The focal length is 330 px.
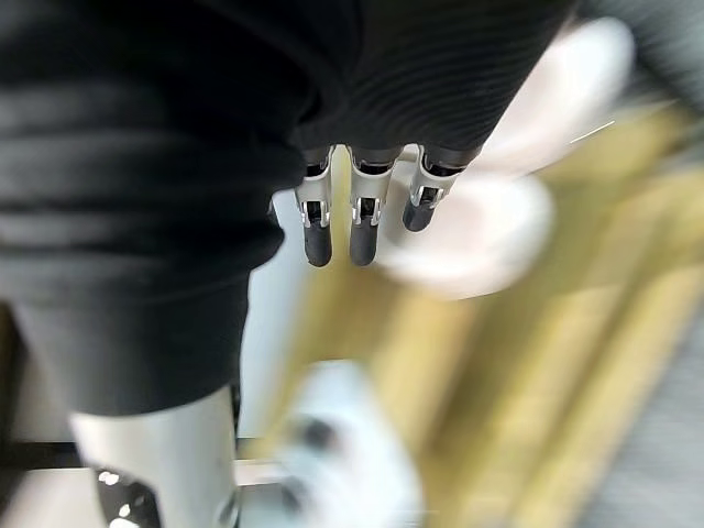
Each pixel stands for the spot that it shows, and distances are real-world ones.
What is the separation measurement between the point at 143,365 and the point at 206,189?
0.029 metres

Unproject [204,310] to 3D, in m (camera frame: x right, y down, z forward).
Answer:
(-0.023, 0.006, 0.055)

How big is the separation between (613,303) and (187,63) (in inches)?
10.11

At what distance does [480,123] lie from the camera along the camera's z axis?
7.8cm

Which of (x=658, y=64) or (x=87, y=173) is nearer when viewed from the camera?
(x=87, y=173)

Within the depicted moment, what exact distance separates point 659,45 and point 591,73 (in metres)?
0.033

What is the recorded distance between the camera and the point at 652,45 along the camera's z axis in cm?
15.5

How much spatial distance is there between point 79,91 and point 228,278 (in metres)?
0.030

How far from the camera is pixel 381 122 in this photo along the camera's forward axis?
7.3 centimetres

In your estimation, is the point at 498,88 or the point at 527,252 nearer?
the point at 498,88

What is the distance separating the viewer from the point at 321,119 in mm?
64

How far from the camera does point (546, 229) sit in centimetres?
18.7

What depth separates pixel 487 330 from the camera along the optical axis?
20.1cm

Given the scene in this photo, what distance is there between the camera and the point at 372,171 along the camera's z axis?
0.395ft

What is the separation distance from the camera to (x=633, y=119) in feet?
0.564

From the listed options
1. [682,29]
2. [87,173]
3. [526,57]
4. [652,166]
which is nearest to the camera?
[87,173]

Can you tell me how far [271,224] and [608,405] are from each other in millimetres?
265

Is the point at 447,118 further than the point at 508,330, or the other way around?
the point at 508,330

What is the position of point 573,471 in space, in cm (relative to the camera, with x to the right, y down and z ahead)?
(15.4, 13.0, 21.7)

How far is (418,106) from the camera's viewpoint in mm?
68

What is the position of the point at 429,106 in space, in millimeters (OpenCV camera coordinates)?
(18, -35, 68)

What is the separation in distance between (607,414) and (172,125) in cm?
29.0

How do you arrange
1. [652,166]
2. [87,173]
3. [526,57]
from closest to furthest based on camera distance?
[87,173], [526,57], [652,166]
